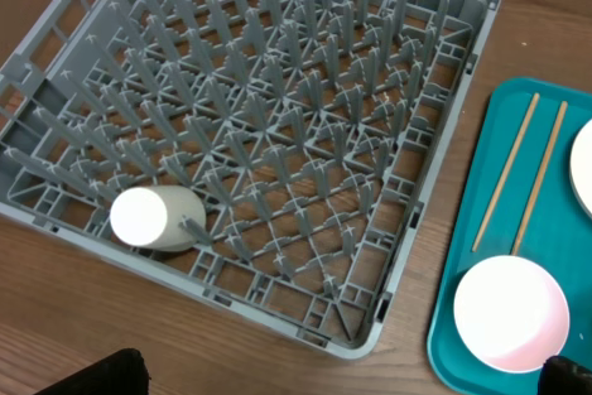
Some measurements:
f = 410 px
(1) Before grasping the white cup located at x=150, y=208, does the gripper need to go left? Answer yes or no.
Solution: yes
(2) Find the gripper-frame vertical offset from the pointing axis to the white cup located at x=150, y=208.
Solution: 0.083 m down
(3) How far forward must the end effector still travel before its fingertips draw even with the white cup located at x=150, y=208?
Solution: 0.289 m
